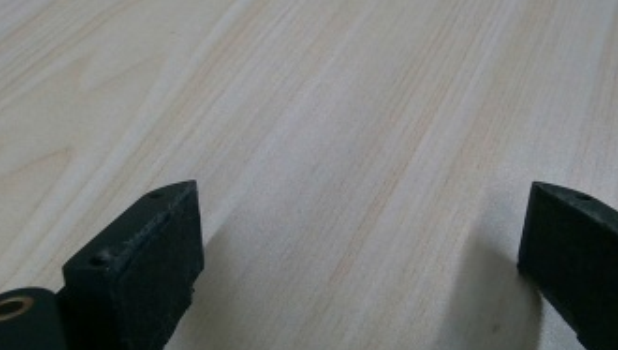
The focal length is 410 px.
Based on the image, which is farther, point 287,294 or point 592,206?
point 287,294

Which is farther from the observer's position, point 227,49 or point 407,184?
point 227,49

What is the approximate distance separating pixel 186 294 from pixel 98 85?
83 millimetres

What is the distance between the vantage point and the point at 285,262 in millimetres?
105

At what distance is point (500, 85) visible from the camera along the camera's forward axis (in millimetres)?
131

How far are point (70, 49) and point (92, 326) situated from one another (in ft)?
0.38

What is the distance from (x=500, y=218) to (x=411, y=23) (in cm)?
7.7

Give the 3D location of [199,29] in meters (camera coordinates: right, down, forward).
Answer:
(-0.039, -0.052, 0.146)

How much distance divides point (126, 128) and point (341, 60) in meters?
0.07

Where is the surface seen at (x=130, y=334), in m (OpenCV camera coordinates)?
(-0.028, 0.025, 0.064)

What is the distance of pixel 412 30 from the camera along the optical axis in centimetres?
14.3

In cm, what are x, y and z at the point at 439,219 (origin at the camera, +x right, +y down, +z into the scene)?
(3.6, 1.2, 10.9)

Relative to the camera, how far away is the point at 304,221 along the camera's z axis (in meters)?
0.11

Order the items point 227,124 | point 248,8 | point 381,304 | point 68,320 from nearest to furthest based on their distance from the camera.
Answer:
point 68,320, point 381,304, point 227,124, point 248,8

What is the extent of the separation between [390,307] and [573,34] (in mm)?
119

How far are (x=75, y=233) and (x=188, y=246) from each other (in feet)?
0.15

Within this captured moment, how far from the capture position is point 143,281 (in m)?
0.07

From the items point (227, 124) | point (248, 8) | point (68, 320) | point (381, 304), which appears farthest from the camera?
point (248, 8)

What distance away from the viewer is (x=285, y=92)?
0.431ft

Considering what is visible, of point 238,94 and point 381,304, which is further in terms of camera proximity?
point 238,94

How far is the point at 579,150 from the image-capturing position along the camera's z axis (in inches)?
4.65

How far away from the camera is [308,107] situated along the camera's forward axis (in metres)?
0.13

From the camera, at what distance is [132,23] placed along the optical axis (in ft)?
0.48
